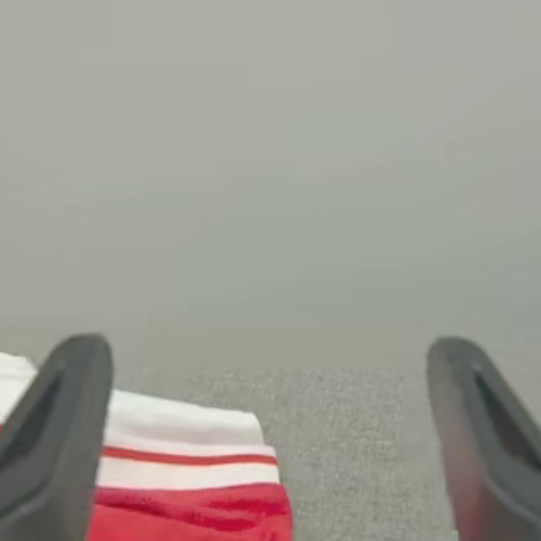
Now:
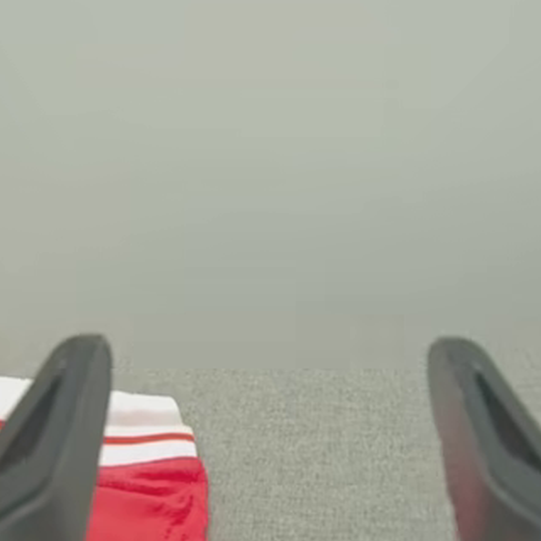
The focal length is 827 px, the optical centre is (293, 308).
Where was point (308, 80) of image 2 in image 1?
[403, 58]
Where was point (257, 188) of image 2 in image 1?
[343, 174]
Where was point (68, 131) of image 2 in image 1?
[146, 109]
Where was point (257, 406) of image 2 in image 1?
[348, 423]
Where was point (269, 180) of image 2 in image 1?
[356, 165]
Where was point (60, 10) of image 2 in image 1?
out of view
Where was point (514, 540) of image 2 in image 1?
on the gripper
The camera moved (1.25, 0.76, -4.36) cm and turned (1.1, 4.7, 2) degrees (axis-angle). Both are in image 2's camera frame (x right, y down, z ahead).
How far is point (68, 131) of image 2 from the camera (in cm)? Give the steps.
Match in image 1: (146, 109)
Lens distortion: small
Without the rotation = (146, 109) rotated by (-1.1, -4.7, -2) degrees = (69, 129)
Parallax in y = 129 − 131 = -2 px, too small to triangulate
Depth by eye ≈ 72.4 cm
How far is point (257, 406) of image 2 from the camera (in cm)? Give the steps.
Match in image 1: (348, 423)
Lens distortion: small
Without the rotation = (348, 423) rotated by (-1.1, -4.7, -2) degrees = (284, 438)
Parallax in y = 438 − 406 = 32 px
Pixels from centre = 438 − 308 = 130 px
Depth = (focal length × move down − pixels from centre × move ahead) / parallax = (827 × 0.76 − 130 × (-4.36)) / 32 = (628.52 − (-566.8)) / 32 = 1195.32 / 32 = 37.4 cm
